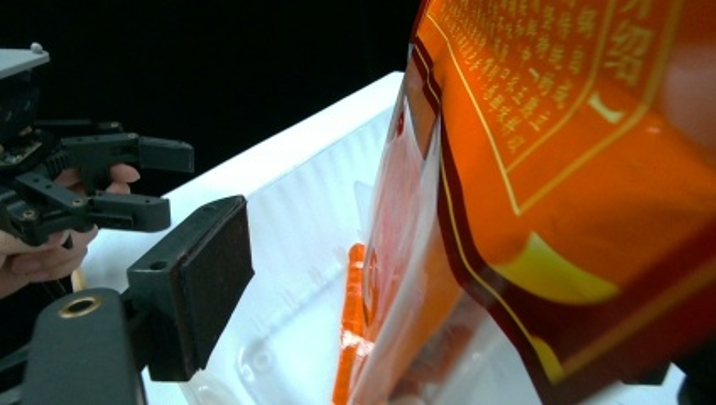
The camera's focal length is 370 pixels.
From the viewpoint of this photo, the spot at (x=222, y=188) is 41.3 centimeters away.
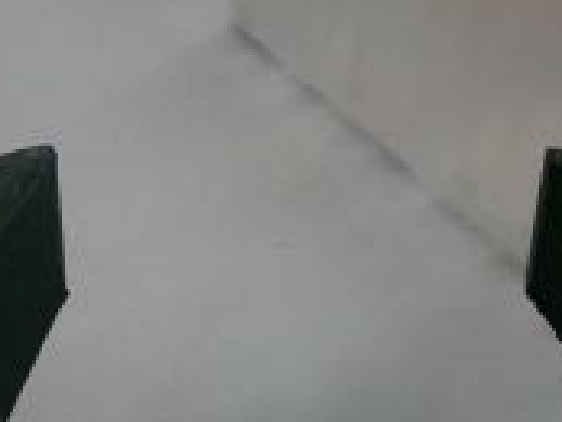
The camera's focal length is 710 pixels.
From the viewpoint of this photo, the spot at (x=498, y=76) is 17.7 centimeters away.
